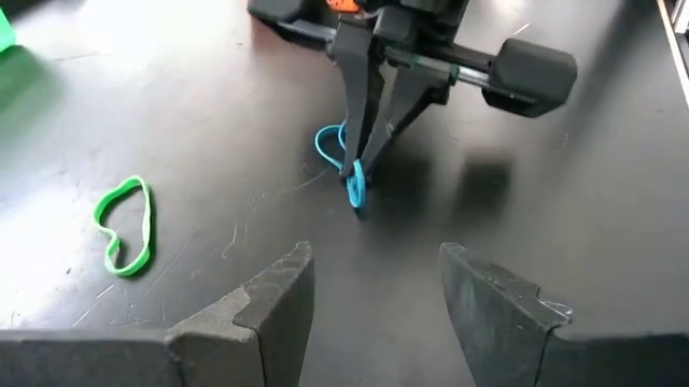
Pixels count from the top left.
Input: Please determine whether pixel [502, 274] is closer to the camera than pixel [78, 224].
A: Yes B: No
Output: A
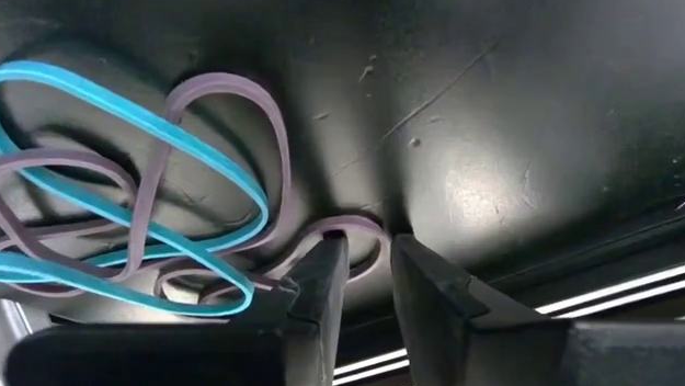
Input: Please determine whether pixel [56, 341] is closer to the camera than pixel [66, 111].
A: No B: Yes
Output: B
